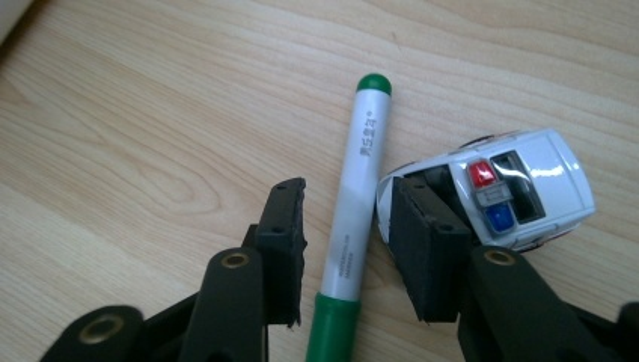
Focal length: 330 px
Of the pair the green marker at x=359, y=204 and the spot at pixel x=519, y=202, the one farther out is the green marker at x=359, y=204.
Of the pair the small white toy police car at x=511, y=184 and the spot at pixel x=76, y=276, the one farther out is the spot at pixel x=76, y=276.
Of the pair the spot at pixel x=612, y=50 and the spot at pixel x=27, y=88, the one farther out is the spot at pixel x=27, y=88.
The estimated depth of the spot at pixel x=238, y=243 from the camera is 5in.
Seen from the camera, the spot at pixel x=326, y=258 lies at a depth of 5in.
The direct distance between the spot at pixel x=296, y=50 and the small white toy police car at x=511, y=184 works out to 4in.
